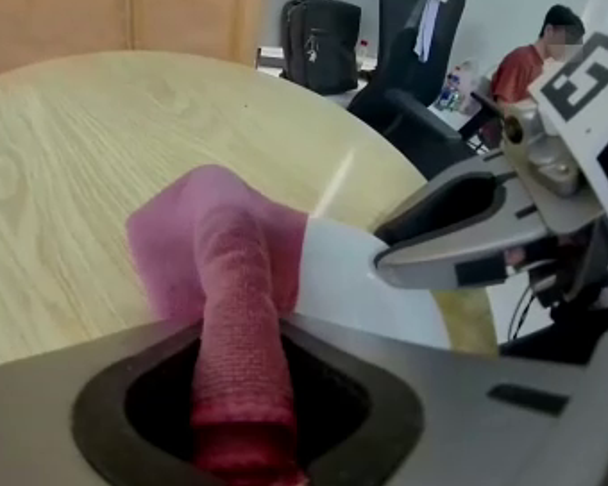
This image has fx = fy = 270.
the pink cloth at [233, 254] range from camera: 10.7 cm
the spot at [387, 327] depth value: 18.7 cm
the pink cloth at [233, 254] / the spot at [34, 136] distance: 23.0 cm
